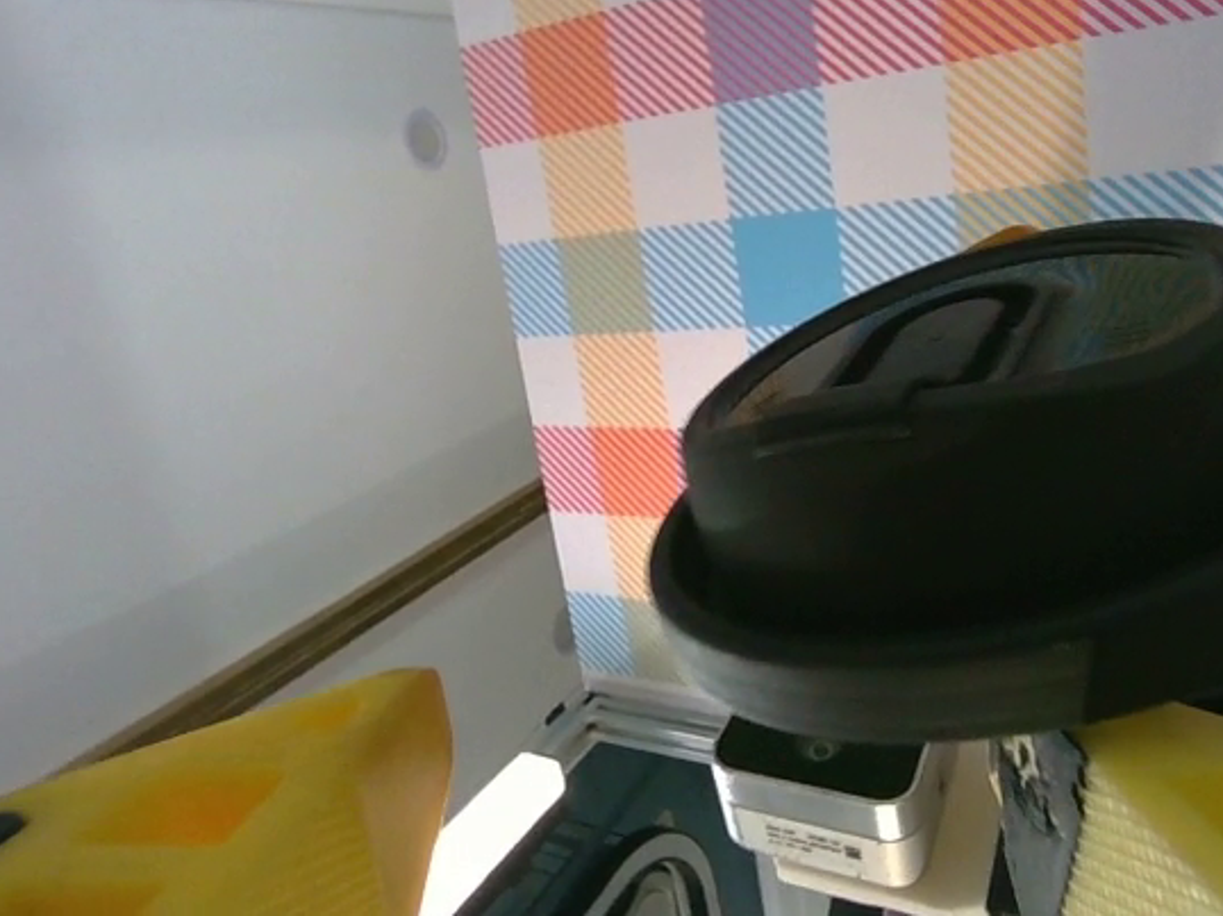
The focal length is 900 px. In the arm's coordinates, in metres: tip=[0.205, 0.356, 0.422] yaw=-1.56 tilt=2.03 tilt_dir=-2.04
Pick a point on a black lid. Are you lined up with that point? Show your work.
Black lid: pixel (1014, 451)
Spot straight below the gripper: (731, 713)
Offset right in the image ≈ -0.002 m
Offset up in the image ≈ -0.029 m, after correcting for the viewing angle (in raw pixels, the point is above the landing spot)
Image right, in the arm's axes = (cos(yaw), sin(yaw)) = (cos(-1.56), sin(-1.56)) = (0.011, -1.000)
Image up, in the arm's axes = (-sin(yaw), cos(yaw)) = (1.000, 0.011)
Move = offset right × image right + offset up × image up = -0.002 × (0.011, -1.000) + (-0.029) × (1.000, 0.011) = (-0.029, 0.002) m
Goal = tip + move = (0.205, 0.356) + (-0.029, 0.002) = (0.176, 0.358) m
Length of the move = √((-0.029)² + 0.002²) = 0.029 m
Lined up (within 0.02 m)? 0.029 ≥ 0.02, so no
